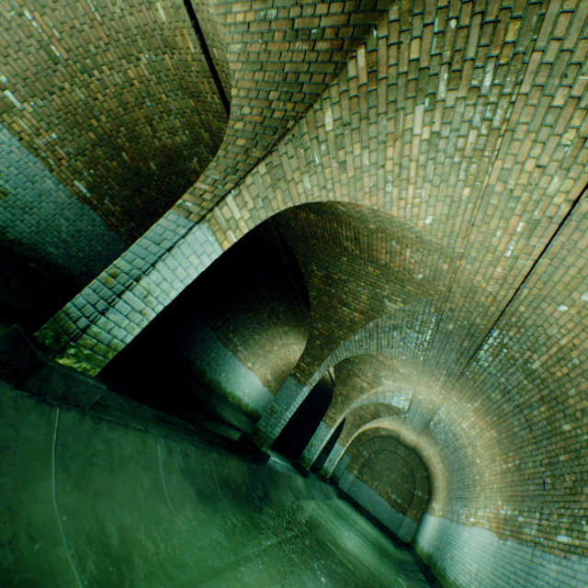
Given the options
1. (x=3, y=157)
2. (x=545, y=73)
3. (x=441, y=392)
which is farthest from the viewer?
(x=441, y=392)

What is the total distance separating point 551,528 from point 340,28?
23.3ft

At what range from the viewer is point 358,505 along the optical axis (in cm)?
1738

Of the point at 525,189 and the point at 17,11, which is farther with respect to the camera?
the point at 17,11

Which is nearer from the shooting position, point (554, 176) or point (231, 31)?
point (554, 176)

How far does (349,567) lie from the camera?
6.18 meters

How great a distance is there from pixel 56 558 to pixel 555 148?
4.76 meters

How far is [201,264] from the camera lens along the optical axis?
298cm

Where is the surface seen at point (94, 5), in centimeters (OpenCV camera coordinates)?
(-311, -448, 457)

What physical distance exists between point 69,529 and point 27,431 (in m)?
0.67

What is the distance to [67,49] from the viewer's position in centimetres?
490

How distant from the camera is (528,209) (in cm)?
327

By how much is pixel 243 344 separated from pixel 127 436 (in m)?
10.3

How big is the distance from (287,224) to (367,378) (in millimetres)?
6594

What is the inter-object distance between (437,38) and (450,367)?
655cm

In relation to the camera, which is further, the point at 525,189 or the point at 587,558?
the point at 587,558

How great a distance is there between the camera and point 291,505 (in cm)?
648

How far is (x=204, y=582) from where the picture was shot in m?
2.50

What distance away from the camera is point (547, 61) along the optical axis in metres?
2.34

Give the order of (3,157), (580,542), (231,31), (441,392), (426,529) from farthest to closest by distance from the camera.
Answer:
(426,529) → (441,392) → (3,157) → (580,542) → (231,31)

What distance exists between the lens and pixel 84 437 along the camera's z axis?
2.31m

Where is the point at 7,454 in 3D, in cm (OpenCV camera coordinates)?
(-170, 95, 174)

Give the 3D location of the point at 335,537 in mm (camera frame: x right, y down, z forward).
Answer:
(1101, 6427, 7746)
